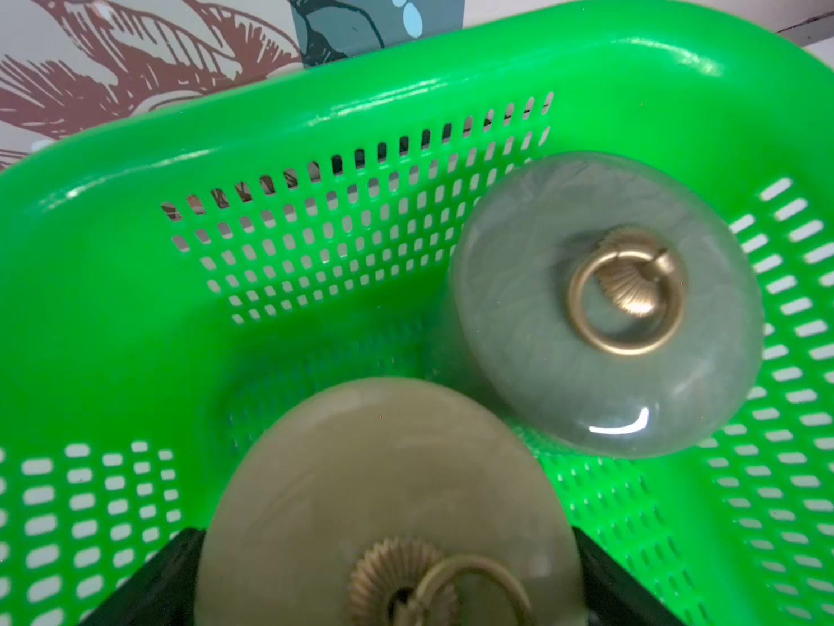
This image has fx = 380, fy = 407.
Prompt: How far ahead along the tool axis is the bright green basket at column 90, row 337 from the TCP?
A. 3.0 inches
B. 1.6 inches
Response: B. 1.6 inches

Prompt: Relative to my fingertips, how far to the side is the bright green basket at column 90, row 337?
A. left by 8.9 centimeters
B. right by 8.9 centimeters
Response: A. left by 8.9 centimeters

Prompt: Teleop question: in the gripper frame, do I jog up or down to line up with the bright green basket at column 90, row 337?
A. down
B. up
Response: B. up

